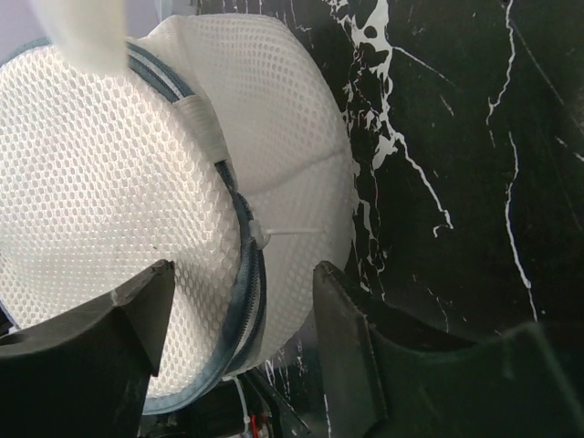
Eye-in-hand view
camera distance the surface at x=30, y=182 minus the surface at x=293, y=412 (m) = -0.18
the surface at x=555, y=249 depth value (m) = 0.11
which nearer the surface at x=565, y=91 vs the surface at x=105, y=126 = surface at x=565, y=91
